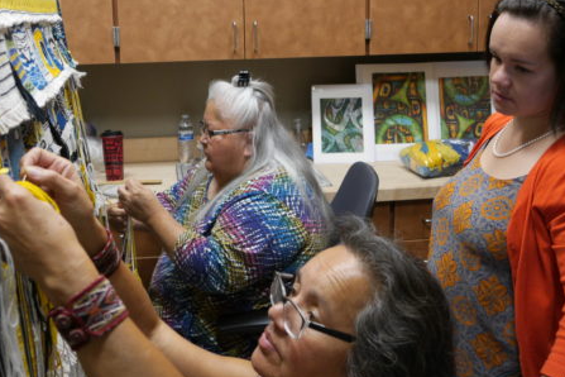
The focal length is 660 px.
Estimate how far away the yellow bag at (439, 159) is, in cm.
241.5
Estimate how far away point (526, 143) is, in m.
1.198
